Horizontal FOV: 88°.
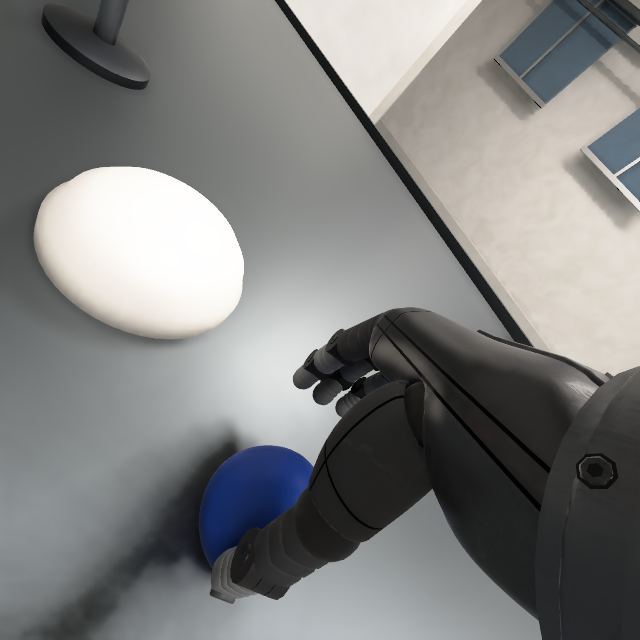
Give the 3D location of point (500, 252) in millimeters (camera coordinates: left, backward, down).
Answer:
(-2967, -5463, -1109)

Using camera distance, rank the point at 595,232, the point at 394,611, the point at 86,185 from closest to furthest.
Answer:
the point at 86,185, the point at 394,611, the point at 595,232

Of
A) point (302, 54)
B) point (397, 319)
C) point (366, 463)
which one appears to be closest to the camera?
point (366, 463)

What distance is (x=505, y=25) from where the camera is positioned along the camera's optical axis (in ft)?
17.20

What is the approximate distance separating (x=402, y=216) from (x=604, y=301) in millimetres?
5551

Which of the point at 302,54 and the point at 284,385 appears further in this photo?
the point at 302,54

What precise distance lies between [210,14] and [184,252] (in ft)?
2.04

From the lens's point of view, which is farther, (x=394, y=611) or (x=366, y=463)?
(x=394, y=611)

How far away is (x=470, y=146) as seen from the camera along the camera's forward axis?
18.549 feet

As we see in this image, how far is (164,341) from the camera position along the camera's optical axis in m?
0.18

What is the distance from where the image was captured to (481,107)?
5.52m

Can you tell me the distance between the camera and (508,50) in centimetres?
501.6

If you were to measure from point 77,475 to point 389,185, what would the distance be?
78.3cm

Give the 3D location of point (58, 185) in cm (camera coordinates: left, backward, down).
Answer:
(14.5, -18.4, -7.5)

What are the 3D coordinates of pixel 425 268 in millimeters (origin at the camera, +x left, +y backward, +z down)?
(-188, -591, -92)

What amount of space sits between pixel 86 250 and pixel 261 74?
1.858 feet

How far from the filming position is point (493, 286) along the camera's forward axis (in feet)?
17.52

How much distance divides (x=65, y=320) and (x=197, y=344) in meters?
0.06

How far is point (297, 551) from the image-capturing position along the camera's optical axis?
0.275 feet

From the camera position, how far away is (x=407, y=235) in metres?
0.63

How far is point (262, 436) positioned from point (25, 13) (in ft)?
1.14

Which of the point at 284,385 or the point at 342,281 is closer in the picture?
the point at 284,385

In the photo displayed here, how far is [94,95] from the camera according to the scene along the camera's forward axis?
24.6 centimetres
